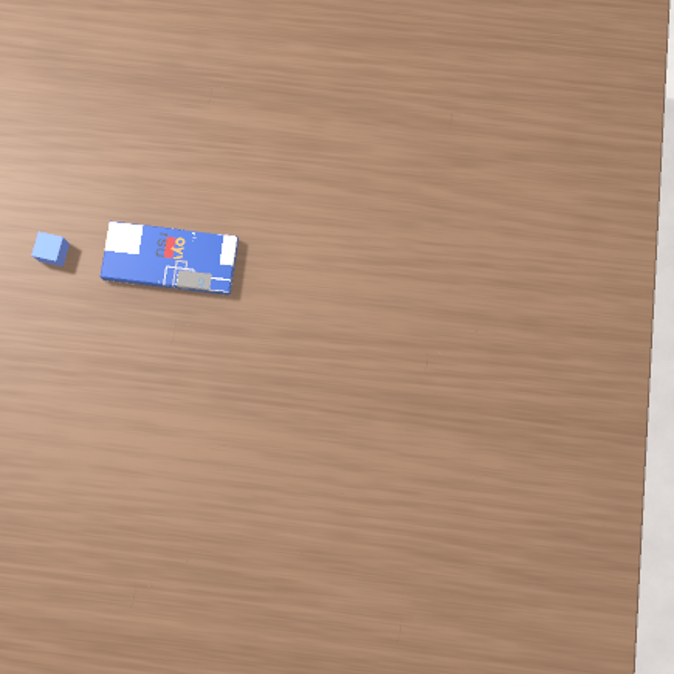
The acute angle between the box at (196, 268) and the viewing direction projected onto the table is 85 deg.
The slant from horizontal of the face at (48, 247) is 0 deg.
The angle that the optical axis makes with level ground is 81 deg.
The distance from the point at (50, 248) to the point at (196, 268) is 5 inches.
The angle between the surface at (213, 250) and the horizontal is 0 deg.
